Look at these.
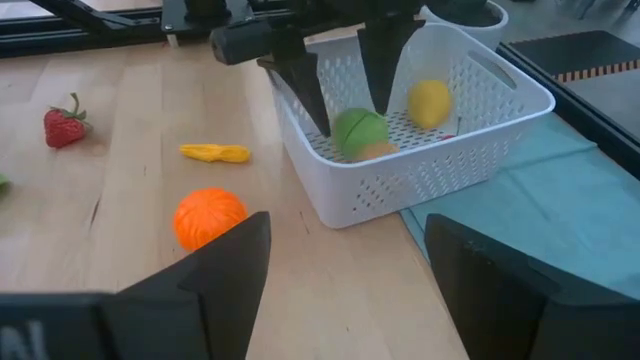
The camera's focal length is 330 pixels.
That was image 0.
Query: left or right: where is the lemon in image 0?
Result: right
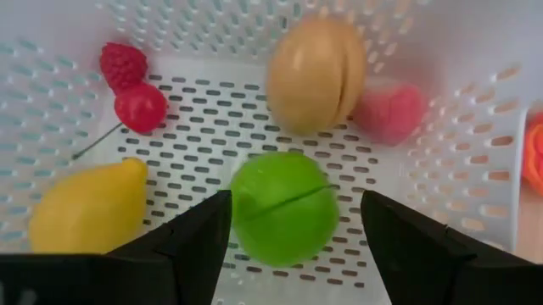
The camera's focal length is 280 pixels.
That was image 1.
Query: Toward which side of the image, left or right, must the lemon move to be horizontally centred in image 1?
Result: right
